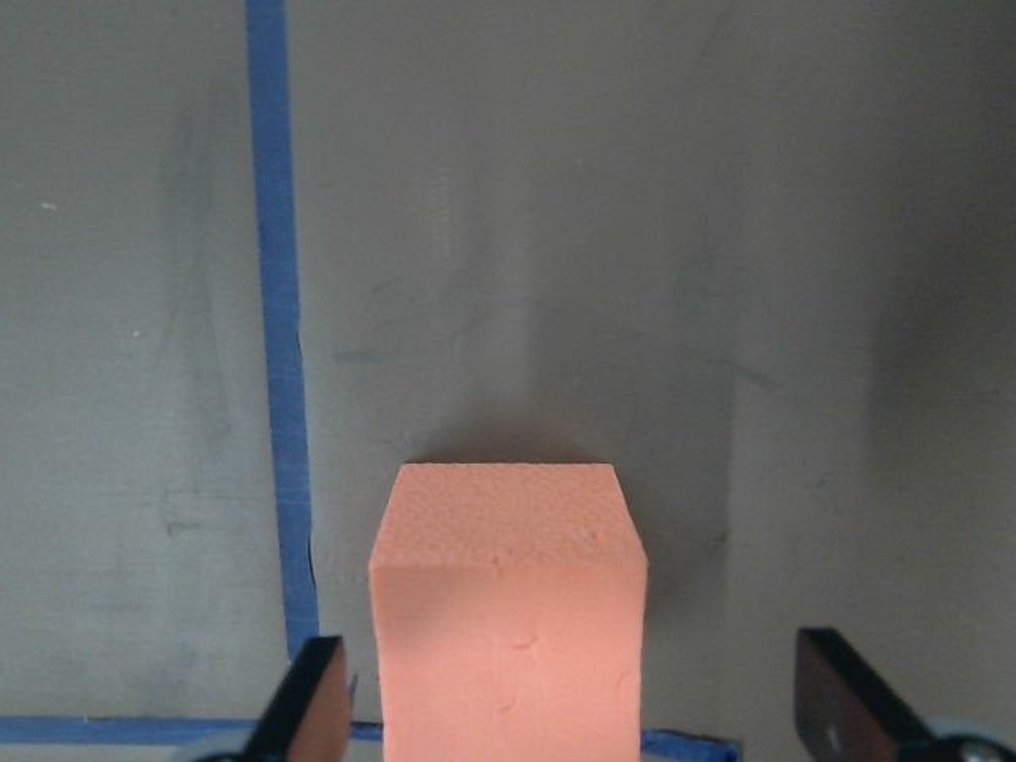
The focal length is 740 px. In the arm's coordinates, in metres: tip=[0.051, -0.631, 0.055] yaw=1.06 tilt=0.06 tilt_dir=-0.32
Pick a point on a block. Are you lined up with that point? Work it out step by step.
Block: pixel (510, 611)
Where the gripper would land: (566, 649)
Error right in the picture ~ -0.012 m
Error up in the picture ~ 0.012 m
Picture right, in the arm's axes = (cos(yaw), sin(yaw)) = (cos(1.06), sin(1.06)) = (0.489, 0.872)
Picture up, in the arm's axes = (-sin(yaw), cos(yaw)) = (-0.872, 0.489)
Move = error right * picture right + error up * picture up = -0.012 * (0.489, 0.872) + 0.012 * (-0.872, 0.489) = (-0.016, -0.005) m
New position = tip + move = (0.051, -0.631) + (-0.016, -0.005) = (0.035, -0.636) m
Distance to move = sqrt((-0.016)**2 + (-0.005)**2) = 0.017 m
Lined up (within 0.02 m)? 0.017 < 0.02, so yes
